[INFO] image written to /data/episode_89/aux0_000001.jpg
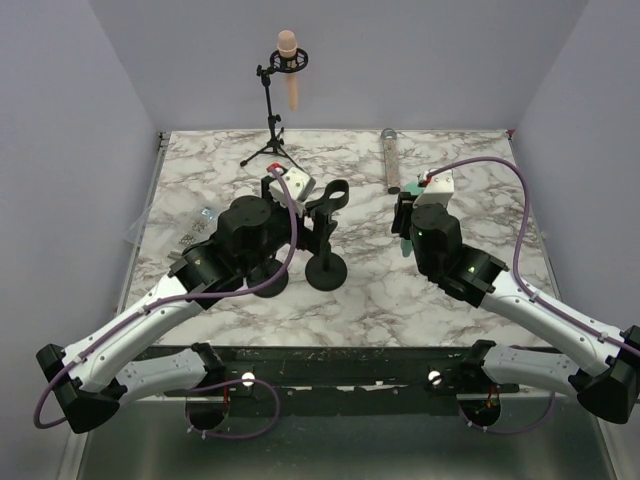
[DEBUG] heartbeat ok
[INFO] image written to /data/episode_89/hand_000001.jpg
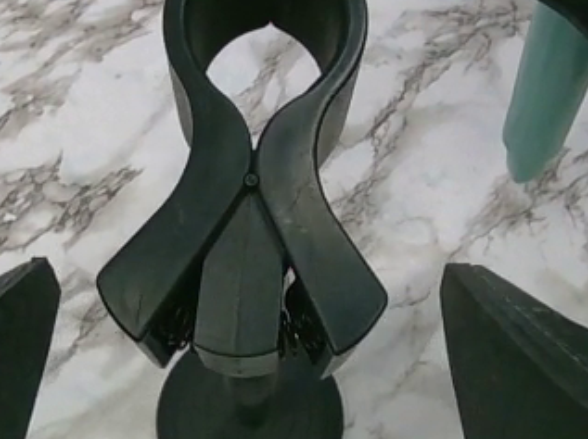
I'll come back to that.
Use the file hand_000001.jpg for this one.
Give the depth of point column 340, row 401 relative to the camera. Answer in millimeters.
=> Point column 340, row 401 sits about 438 millimeters away.
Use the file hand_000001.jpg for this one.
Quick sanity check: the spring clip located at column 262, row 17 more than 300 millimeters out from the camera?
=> Nope
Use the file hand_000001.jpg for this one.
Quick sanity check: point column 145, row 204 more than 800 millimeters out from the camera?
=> Nope
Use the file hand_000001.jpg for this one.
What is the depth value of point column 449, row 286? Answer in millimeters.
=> 146 millimeters from the camera.
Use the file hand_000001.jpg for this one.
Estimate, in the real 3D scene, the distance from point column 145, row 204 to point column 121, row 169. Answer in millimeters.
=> Close to 32 millimeters.
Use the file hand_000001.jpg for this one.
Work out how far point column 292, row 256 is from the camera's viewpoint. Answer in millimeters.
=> It's roughly 135 millimeters from the lens.
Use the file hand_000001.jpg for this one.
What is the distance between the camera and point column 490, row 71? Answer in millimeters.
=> It's roughly 555 millimeters from the lens.
